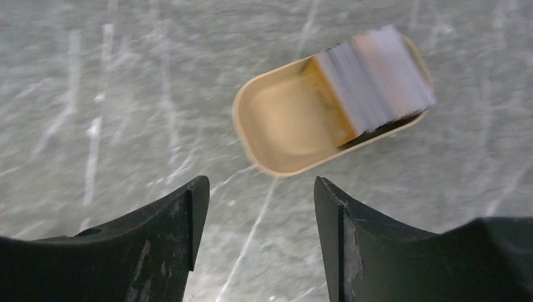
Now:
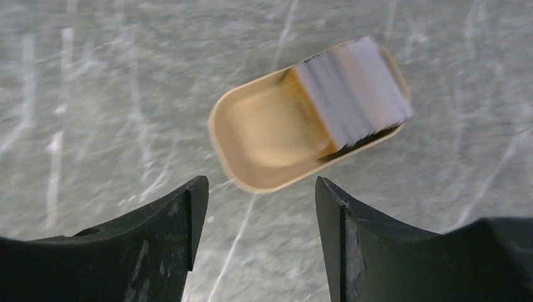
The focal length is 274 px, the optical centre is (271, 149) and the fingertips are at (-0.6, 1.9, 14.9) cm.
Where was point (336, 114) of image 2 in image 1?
[357, 101]
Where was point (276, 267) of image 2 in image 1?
[294, 253]
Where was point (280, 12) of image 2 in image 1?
[303, 5]
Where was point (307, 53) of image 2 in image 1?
[329, 44]
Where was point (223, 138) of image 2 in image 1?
[246, 125]
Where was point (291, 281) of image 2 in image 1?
[308, 267]
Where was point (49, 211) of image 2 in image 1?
[86, 190]
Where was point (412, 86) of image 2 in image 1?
[436, 77]
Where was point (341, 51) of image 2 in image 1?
[362, 40]
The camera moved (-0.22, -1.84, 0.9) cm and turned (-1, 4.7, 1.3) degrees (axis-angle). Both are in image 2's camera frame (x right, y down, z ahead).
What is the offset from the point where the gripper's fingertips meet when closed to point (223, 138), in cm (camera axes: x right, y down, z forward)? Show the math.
Same point in image 1: (246, 125)
Lens distortion: small
Without the rotation = (246, 125) rotated by (1, -4.7, -1.3) degrees = (222, 121)
Shift in y = 121 − 138 = -17 px
Pixels from centre = 121 − 149 = -28 px
Depth = (focal length × move down − pixels from centre × move ahead) ÷ shift = (274 × (-1.84) − (-28) × 0.9) ÷ (-17) = (-504.16 − (-25.2)) ÷ (-17) = -478.96 ÷ (-17) = 28.2 cm
Right of the camera = (x − centre x) × depth ÷ focal length = (223 − 271) × 28.2 ÷ 274 = -4.9 cm
Down from the camera = (y − centre y) × depth ÷ focal length = (138 − 149) × 28.2 ÷ 274 = -1.1 cm
Offset = (right, down, depth) − fingertips = (-4.9, -1.1, 28.2) − (-0.6, 1.9, 14.9) = (-4.3, -3.0, 13.3) cm
Between the fingers? no
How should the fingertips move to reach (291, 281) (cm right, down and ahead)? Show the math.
Same point in image 1: (308, 267)
Lens distortion: small
Without the rotation = (308, 267) rotated by (1, -4.7, -1.3) degrees = (288, 260)
Shift in y = 260 − 281 = -21 px
Pixels from centre = 260 − 149 = 111 px
Depth = (focal length × move down − pixels from centre × move ahead) ÷ shift = (274 × (-1.84) − 111 × 0.9) ÷ (-21) = (-504.16 − 99.9) ÷ (-21) = -604.06 ÷ (-21) = 28.8 cm
Right of the camera = (x − centre x) × depth ÷ focal length = (291 − 271) × 28.8 ÷ 274 = 2.1 cm
Down from the camera = (y − centre y) × depth ÷ focal length = (281 − 149) × 28.8 ÷ 274 = 13.9 cm
Offset = (right, down, depth) − fingertips = (2.1, 13.9, 28.8) − (-0.6, 1.9, 14.9) = (2.7, 12.0, 13.9) cm
Between the fingers? no
